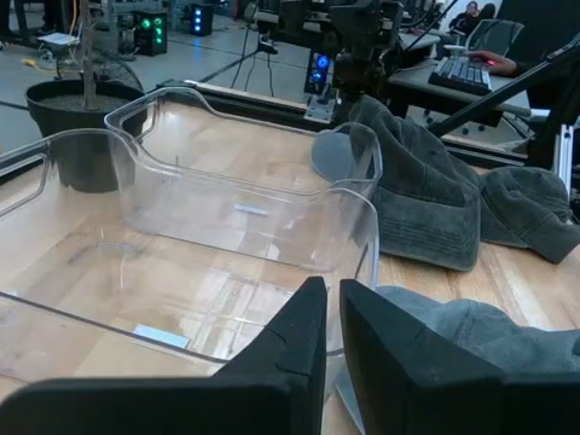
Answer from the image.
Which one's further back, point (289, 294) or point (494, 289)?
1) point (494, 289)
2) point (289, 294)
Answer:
1) point (494, 289)
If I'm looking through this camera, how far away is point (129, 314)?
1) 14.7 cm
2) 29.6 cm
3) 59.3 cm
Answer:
2) 29.6 cm
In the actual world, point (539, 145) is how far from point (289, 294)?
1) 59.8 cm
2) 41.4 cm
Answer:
1) 59.8 cm
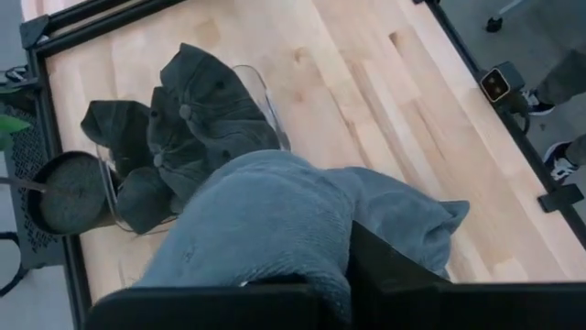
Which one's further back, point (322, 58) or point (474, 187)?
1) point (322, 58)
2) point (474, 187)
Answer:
1) point (322, 58)
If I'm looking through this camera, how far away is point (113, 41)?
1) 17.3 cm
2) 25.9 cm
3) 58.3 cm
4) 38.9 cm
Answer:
3) 58.3 cm
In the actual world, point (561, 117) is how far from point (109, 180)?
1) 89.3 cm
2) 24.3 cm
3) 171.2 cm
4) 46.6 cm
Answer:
3) 171.2 cm
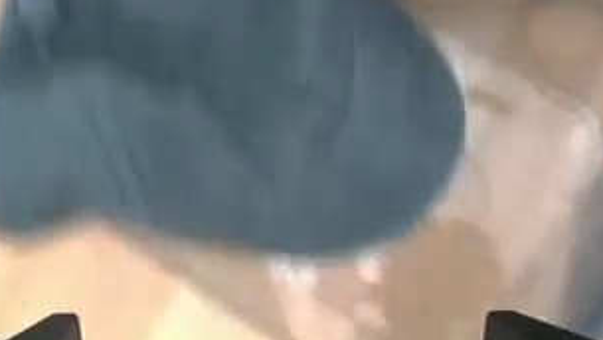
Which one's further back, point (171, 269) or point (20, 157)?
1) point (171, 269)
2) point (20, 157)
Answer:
1) point (171, 269)
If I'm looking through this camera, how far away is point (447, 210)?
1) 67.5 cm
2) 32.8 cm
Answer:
2) 32.8 cm
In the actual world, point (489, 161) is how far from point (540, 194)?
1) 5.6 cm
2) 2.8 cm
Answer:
2) 2.8 cm
